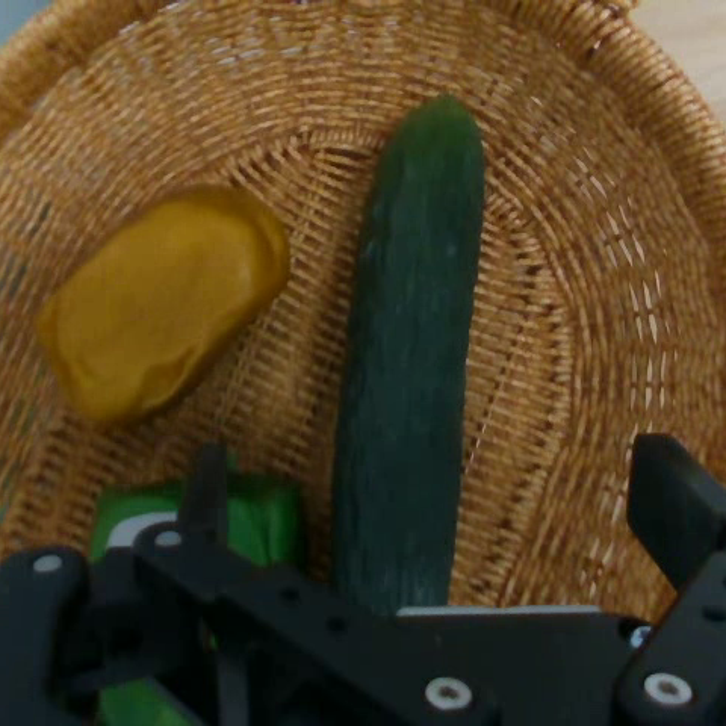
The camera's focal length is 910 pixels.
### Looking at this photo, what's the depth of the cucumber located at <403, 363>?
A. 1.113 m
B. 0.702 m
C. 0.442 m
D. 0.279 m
D

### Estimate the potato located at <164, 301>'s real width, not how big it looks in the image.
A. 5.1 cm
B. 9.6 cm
A

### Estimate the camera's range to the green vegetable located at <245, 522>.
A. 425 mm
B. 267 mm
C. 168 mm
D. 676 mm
B

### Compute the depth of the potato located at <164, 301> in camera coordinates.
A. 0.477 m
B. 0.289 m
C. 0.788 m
B

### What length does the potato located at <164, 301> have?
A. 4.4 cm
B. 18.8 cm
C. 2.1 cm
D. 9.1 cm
D

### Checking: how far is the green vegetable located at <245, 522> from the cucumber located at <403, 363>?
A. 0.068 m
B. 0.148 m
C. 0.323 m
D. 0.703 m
A

